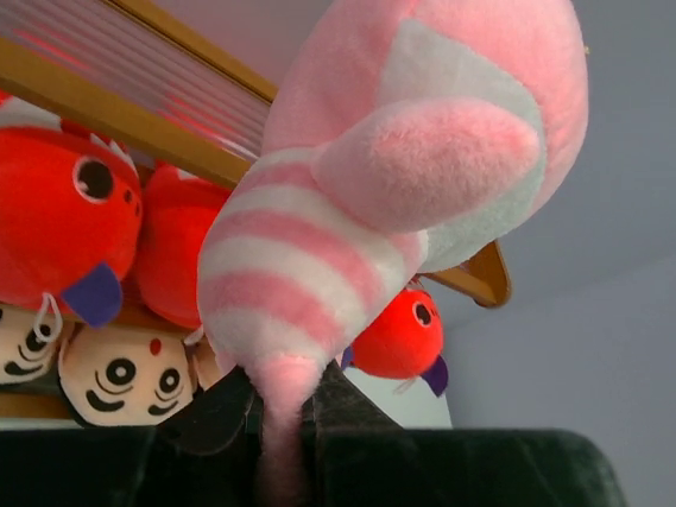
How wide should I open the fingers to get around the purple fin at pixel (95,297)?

2.9cm

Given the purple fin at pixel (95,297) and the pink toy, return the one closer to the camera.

the pink toy

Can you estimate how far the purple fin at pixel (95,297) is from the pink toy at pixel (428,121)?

21.5cm

